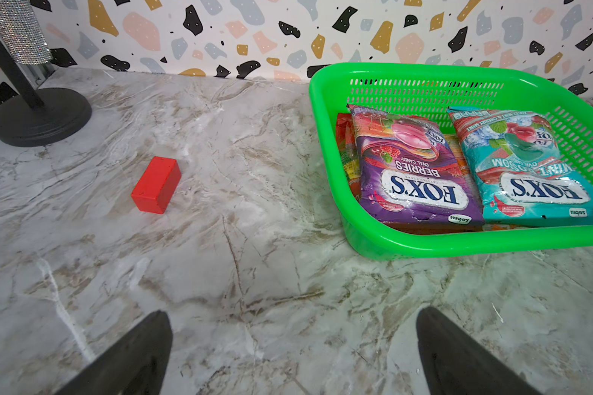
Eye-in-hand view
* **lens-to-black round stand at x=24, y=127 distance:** 12.9 in.
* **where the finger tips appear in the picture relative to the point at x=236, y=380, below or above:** Above.
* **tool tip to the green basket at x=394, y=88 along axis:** 12.2 in.
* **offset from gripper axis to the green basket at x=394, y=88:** Right: 5.6 in / up: 1.3 in.
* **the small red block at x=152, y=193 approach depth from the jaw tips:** 6.9 in.
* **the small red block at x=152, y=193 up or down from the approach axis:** Down.
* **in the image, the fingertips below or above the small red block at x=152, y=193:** Below.
